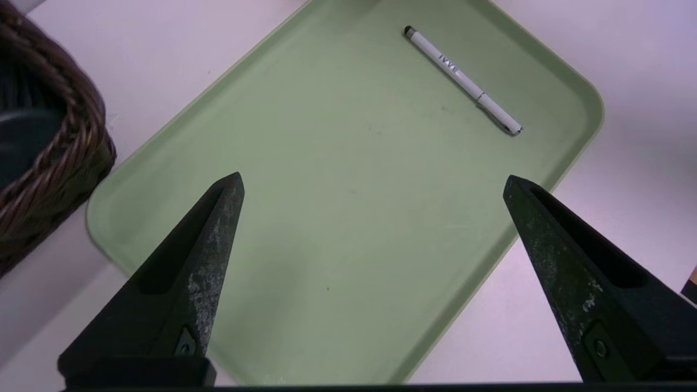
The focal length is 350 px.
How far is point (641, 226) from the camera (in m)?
0.304
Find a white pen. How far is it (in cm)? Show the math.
Position in the image: (497, 113)
Edge pixels: (404, 28), (518, 133)
Size in pixels = √((518 − 404)² + (133 − 28)²) = 155 px
Real size ≈ 13.8 cm
Depth = focal length × real size / size in pixels = 350 × 13.8 / 155 = 31.2 cm
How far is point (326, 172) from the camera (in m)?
0.291
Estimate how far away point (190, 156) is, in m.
0.286
